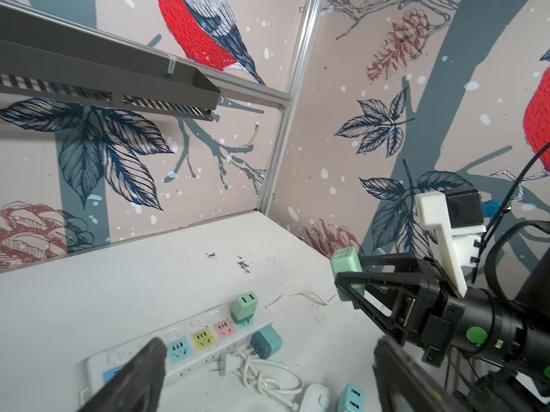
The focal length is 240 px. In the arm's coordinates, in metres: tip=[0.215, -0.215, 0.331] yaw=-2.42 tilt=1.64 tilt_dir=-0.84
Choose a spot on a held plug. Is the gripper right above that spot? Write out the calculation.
Held plug: pixel (345, 260)
Spot straight below the gripper: below the image
Offset right in the image ≈ 0.098 m
Offset up in the image ≈ 0.149 m
Image right, in the arm's axes = (cos(yaw), sin(yaw)) = (cos(-2.42), sin(-2.42)) = (-0.751, -0.661)
Image up, in the arm's axes = (-sin(yaw), cos(yaw)) = (0.661, -0.751)
Move = offset right × image right + offset up × image up = 0.098 × (-0.751, -0.661) + 0.149 × (0.661, -0.751) = (0.025, -0.177) m
Target = tip + move = (0.215, -0.215) + (0.025, -0.177) = (0.240, -0.392) m
Distance to move = √(0.025² + (-0.177)²) = 0.179 m
Lined up (within 0.02 m)? 0.179 ≥ 0.02, so no
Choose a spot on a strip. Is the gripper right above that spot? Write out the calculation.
Strip: pixel (186, 346)
Spot straight below the gripper: below the image
Offset right in the image ≈ -0.062 m
Offset up in the image ≈ 0.220 m
Image right, in the arm's axes = (cos(yaw), sin(yaw)) = (cos(-2.42), sin(-2.42)) = (-0.751, -0.661)
Image up, in the arm's axes = (-sin(yaw), cos(yaw)) = (0.661, -0.751)
Move = offset right × image right + offset up × image up = -0.062 × (-0.751, -0.661) + 0.220 × (0.661, -0.751) = (0.192, -0.124) m
Target = tip + move = (0.215, -0.215) + (0.192, -0.124) = (0.407, -0.339) m
Distance to move = √(0.192² + (-0.124)²) = 0.229 m
Lined up (within 0.02 m)? 0.229 ≥ 0.02, so no
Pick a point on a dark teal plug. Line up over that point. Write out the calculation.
Dark teal plug: pixel (267, 342)
Spot straight below the gripper: below the image
Offset right in the image ≈ 0.076 m
Offset up in the image ≈ 0.254 m
Image right, in the arm's axes = (cos(yaw), sin(yaw)) = (cos(-2.42), sin(-2.42)) = (-0.751, -0.661)
Image up, in the arm's axes = (-sin(yaw), cos(yaw)) = (0.661, -0.751)
Move = offset right × image right + offset up × image up = 0.076 × (-0.751, -0.661) + 0.254 × (0.661, -0.751) = (0.111, -0.241) m
Target = tip + move = (0.215, -0.215) + (0.111, -0.241) = (0.326, -0.456) m
Distance to move = √(0.111² + (-0.241)²) = 0.265 m
Lined up to begin with (within 0.02 m)? 0.265 ≥ 0.02, so no
